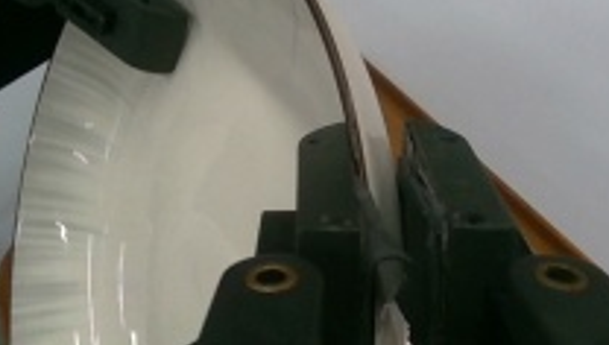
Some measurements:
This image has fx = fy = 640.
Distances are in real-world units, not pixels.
Give an estimate of the distance between the spot at pixel (4, 232) and the spot at pixel (185, 299). Tell me briefly. -> Roughly 0.296 m in a straight line.
Say whether the plate at (174, 153) is located less than 0.1 m from the camera that shot this. If it isn't there, say null. -> no
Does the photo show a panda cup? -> no
When you look at this photo, can you tell me which of the two, the spot at pixel (344, 59) or the spot at pixel (566, 147), is positioned farther away from the camera that took it? Tell me briefly. -> The spot at pixel (566, 147) lies farther out.
